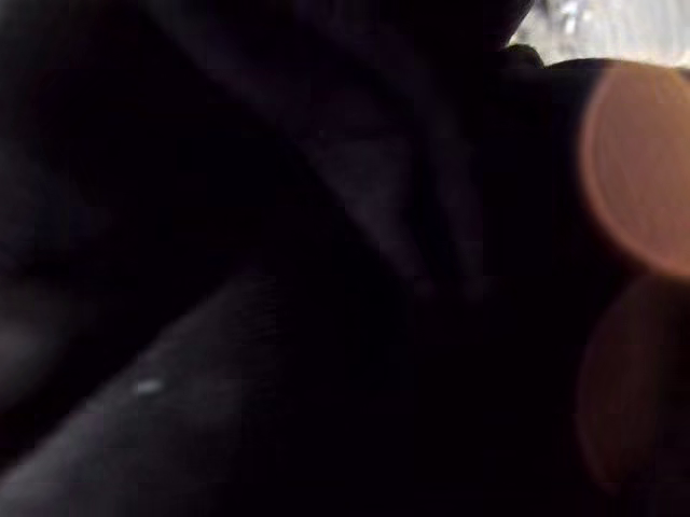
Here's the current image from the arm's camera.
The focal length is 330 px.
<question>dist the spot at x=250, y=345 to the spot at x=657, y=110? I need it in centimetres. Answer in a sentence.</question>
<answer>The spot at x=250, y=345 and the spot at x=657, y=110 sit about 7.4 centimetres from each other.</answer>
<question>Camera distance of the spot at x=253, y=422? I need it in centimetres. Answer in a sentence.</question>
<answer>The spot at x=253, y=422 sits 4.5 centimetres from the camera.</answer>
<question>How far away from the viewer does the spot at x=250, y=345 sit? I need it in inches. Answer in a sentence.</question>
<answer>The camera sees the spot at x=250, y=345 at a depth of 1.9 inches.</answer>
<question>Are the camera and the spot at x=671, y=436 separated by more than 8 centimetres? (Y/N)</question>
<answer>N</answer>
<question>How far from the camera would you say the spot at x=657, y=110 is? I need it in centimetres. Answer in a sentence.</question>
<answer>The estimated depth of the spot at x=657, y=110 from the camera is 5.1 centimetres.</answer>
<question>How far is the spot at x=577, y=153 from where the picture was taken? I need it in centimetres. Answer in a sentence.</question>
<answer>The z-distance from the camera to the spot at x=577, y=153 is 5.2 centimetres.</answer>
